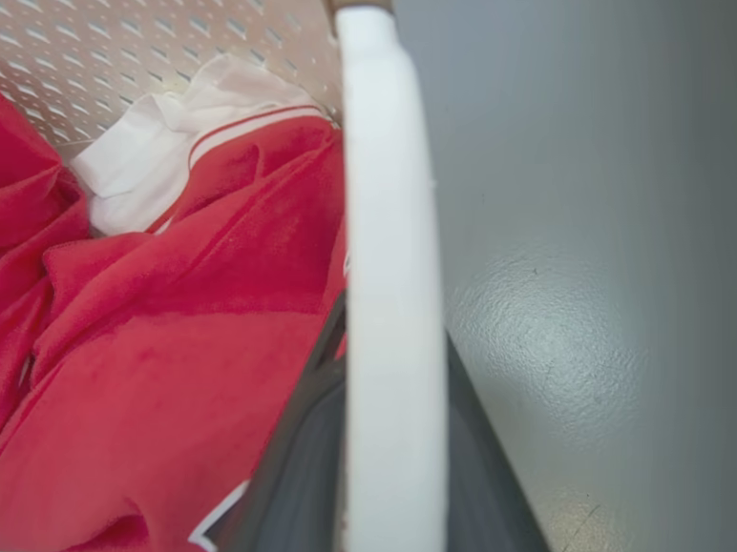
How far do you reckon point (300,264) is from point (97,194) in cm? No need to be exact. 10 cm
Quick one: depth of point (258,276) in cm? No need to be exact. 16 cm
Report the point-to-point distance between point (258,276) and point (59,235). Use cm. No need to be exact. 10 cm
Could you figure out which of point (59,235) and point (300,264) is farther away? point (59,235)
